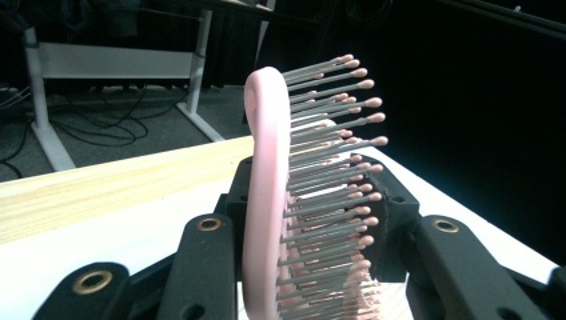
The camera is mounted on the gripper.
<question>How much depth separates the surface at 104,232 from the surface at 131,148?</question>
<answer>It's 1.16 m farther away.</answer>
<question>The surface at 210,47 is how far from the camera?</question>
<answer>Looks like 2.00 m.</answer>
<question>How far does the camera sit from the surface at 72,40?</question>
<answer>Somewhere near 1.27 m.</answer>
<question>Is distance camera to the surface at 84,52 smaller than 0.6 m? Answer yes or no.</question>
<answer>no</answer>
